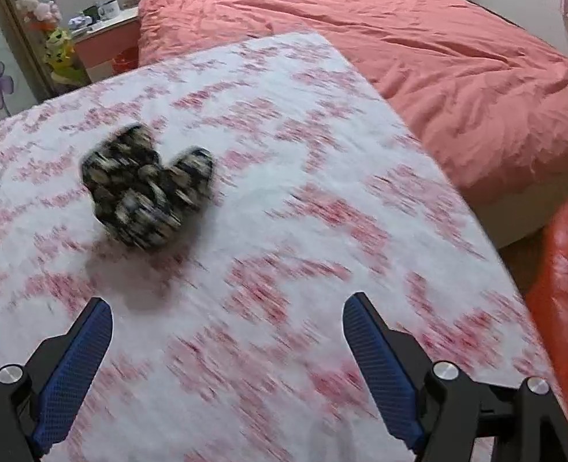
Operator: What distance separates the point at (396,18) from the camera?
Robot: Looks like 1054 mm.
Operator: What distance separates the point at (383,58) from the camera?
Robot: Looks like 842 mm.
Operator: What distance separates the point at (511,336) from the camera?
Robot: Looks like 140 mm.
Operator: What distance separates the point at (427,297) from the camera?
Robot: Looks like 159 mm.
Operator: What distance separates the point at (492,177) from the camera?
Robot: Looks like 565 mm.
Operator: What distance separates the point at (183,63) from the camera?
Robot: Looks like 345 mm.
